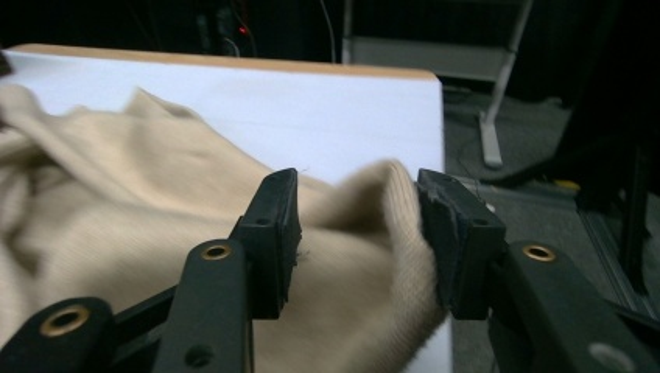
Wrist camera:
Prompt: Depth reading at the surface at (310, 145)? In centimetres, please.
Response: 32.8

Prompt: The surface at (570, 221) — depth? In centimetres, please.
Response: 117.4

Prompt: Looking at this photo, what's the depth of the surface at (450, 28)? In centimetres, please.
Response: 155.4

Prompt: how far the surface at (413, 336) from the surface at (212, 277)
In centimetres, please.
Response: 5.5

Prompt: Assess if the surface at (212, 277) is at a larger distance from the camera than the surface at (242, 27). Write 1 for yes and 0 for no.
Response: 0

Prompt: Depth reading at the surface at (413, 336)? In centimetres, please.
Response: 8.8

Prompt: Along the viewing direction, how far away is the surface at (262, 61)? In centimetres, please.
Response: 55.0

